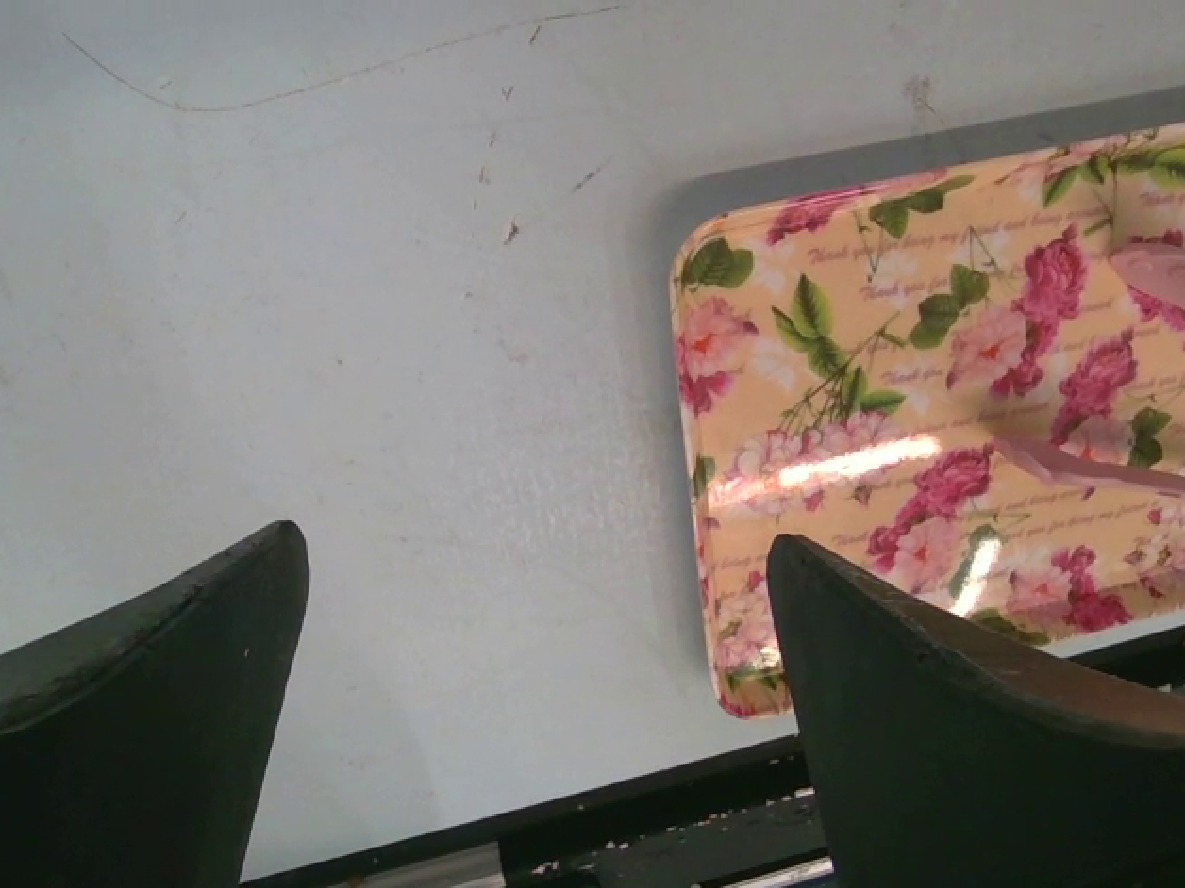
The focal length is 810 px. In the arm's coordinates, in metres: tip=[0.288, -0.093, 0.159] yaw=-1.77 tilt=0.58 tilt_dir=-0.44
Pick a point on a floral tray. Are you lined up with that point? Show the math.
Floral tray: at (906, 315)
Where the gripper would land: (469, 371)
Error right in the picture: about 0.166 m
Error up in the picture: about 0.017 m
Picture right, in the arm's axes = (cos(yaw), sin(yaw)) = (cos(-1.77), sin(-1.77)) = (-0.198, -0.980)
Picture up, in the arm's axes = (-sin(yaw), cos(yaw)) = (0.980, -0.198)
Move = error right * picture right + error up * picture up = 0.166 * (-0.198, -0.980) + 0.017 * (0.980, -0.198) = (-0.016, -0.166) m
New position = tip + move = (0.288, -0.093) + (-0.016, -0.166) = (0.272, -0.259) m
Distance to move = sqrt((-0.016)^2 + (-0.166)^2) = 0.167 m
Lined up (within 0.02 m)? 0.167 >= 0.02, so no
